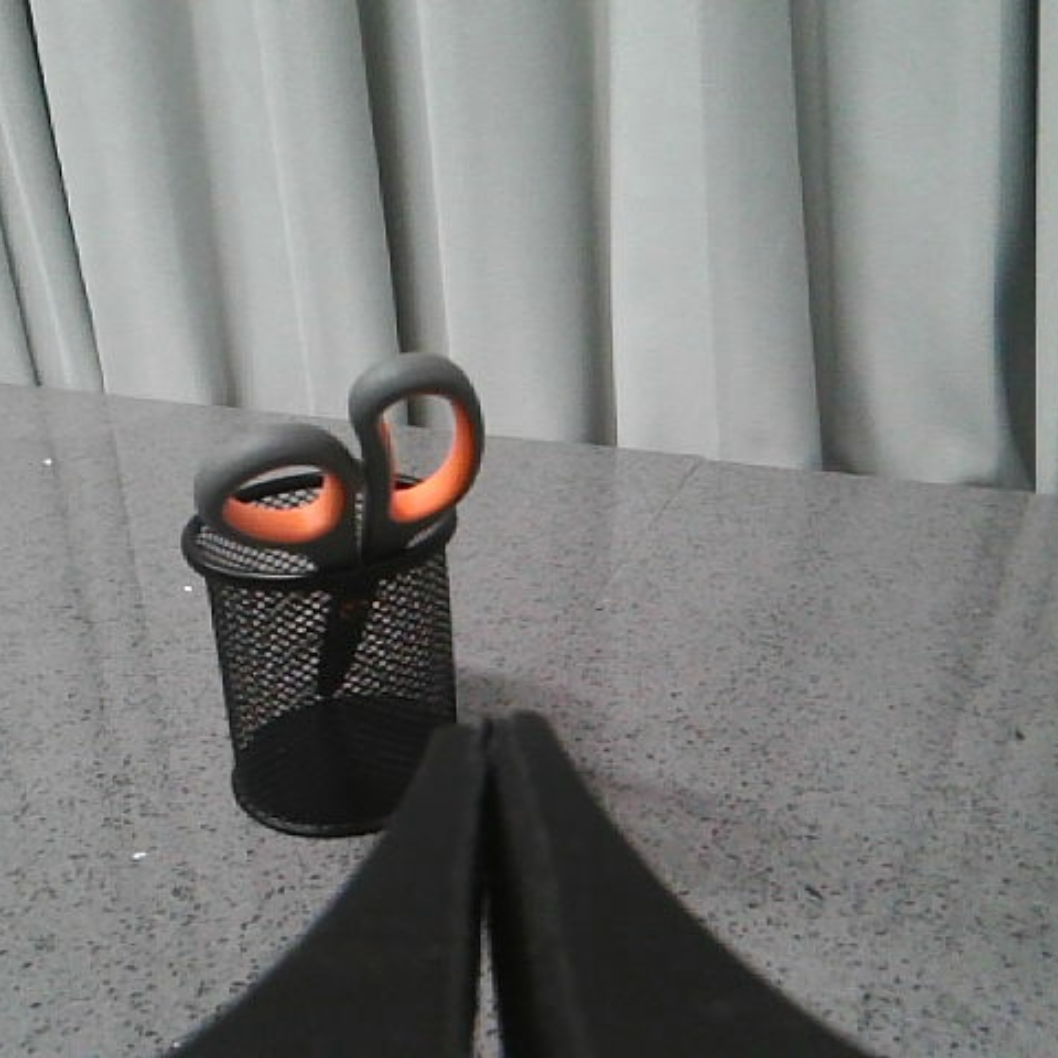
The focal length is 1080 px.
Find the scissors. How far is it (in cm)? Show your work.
Pixel: (318, 530)
Edge pixels: (242, 541), (478, 408)
Size in pixels = sqrt((478 - 242)**2 + (541 - 408)**2) = 271 px
Physical size ~ 7.4 cm
Distance = focal length * physical size / size in pixels = 1080 * 7.4 / 271 = 29.5 cm
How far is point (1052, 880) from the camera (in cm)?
32.2
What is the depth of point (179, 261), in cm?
79.8
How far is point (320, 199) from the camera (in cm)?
72.1
